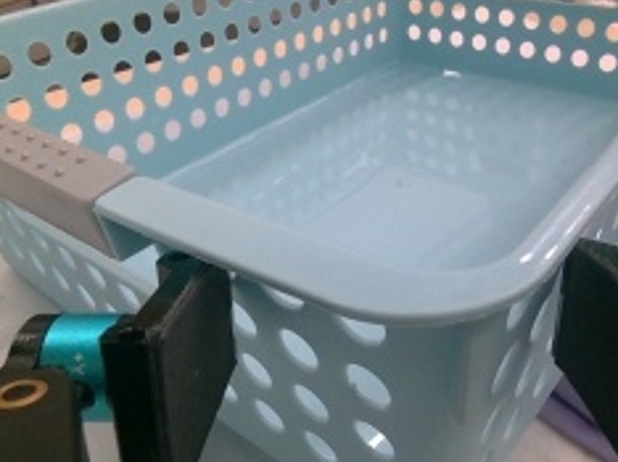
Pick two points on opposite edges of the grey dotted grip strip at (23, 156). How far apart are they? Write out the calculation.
Actual span ≈ 1.7 cm
Edge pixels: (4, 196), (37, 130)
Span in pixels = √((37 - 4)² + (196 - 130)²) = 74 px
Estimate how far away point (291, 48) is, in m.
0.317
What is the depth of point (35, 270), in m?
0.200
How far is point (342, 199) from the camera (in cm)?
27.0
